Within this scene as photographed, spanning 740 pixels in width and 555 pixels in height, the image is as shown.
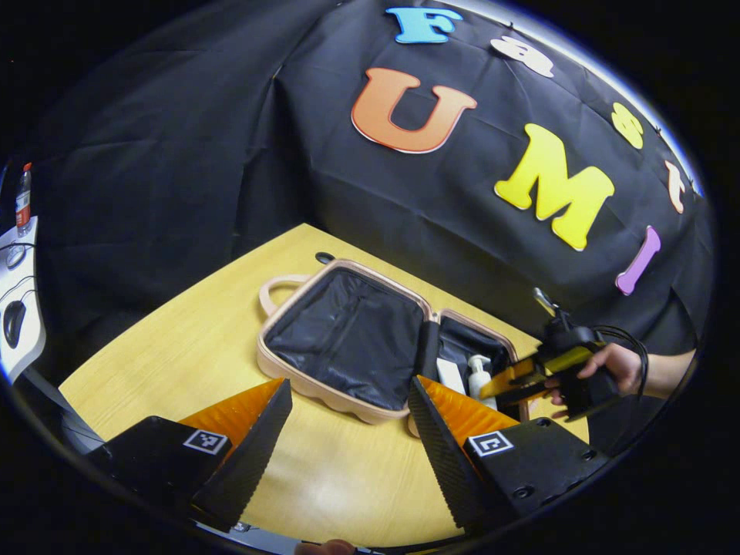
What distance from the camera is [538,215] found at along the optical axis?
0.53m

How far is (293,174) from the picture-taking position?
2.060 ft

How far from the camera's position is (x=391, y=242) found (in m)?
0.67

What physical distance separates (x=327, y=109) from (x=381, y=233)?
0.44m

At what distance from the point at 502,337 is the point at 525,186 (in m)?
0.44

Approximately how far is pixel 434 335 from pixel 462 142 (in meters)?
0.52

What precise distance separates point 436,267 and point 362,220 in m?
0.26

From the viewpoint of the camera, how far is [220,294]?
13.45 inches

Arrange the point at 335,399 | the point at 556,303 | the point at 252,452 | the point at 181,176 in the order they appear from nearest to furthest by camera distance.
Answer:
the point at 252,452, the point at 335,399, the point at 181,176, the point at 556,303

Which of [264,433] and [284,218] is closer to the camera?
[264,433]

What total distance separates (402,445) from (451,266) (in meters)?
0.53

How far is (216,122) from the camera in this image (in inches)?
16.25

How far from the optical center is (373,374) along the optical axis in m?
0.30

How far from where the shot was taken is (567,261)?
55.6cm

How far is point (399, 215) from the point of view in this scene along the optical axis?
0.63m

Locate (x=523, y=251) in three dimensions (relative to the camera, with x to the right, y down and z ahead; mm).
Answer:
(429, -83, 586)

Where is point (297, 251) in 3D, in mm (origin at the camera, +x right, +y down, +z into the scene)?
(-170, -69, 550)

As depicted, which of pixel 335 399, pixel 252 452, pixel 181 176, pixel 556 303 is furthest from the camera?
pixel 556 303

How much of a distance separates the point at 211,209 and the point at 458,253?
28.36 inches

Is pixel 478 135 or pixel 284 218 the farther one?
pixel 284 218

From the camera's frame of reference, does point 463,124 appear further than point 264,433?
Yes

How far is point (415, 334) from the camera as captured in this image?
401 millimetres

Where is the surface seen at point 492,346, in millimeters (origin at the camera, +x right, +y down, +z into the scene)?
(283, 177, 489)
